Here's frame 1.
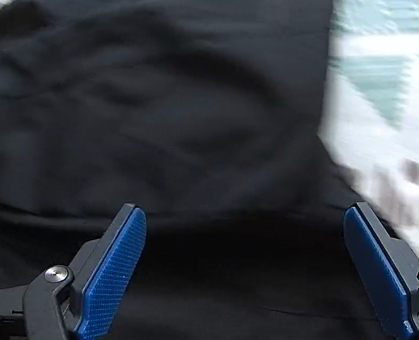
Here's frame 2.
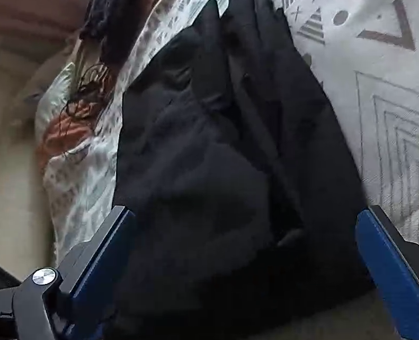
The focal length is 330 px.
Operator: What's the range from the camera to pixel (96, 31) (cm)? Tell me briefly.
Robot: It's roughly 111.5 centimeters from the lens.
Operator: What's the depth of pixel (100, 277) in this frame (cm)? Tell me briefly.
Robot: About 9.3 centimeters from the camera.
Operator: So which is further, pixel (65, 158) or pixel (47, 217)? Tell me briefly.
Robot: Pixel (47, 217) is more distant.
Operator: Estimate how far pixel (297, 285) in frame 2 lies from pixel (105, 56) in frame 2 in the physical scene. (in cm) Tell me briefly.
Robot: My estimate is 93.6 centimeters.
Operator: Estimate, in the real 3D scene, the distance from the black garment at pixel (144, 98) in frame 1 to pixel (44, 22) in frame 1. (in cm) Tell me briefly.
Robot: About 19.4 centimeters.
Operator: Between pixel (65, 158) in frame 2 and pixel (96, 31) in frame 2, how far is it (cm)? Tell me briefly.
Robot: I get 48.5 centimeters.
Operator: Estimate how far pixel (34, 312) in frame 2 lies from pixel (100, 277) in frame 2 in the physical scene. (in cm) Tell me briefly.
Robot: approx 2.7 centimeters
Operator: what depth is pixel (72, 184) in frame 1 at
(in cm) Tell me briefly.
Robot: Looks like 20.4 centimeters.
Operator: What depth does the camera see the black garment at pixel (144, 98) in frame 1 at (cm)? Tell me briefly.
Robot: 21.6 centimeters or so.
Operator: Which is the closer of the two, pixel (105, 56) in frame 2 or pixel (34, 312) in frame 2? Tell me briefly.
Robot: Pixel (34, 312) in frame 2, by the look of it.
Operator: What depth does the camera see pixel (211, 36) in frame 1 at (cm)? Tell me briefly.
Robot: Around 22.2 centimeters.
